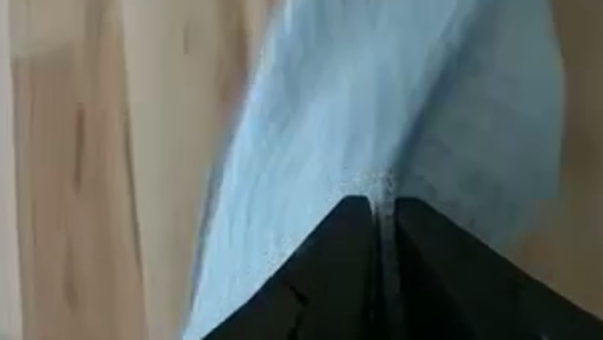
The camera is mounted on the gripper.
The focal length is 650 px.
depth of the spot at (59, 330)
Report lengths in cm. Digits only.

22.4

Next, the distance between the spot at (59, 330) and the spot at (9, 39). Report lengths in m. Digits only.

0.105

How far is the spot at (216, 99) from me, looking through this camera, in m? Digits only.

0.219

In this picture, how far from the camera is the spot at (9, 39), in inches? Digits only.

9.4

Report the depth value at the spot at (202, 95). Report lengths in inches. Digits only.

8.7

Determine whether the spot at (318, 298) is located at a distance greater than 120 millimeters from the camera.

No.

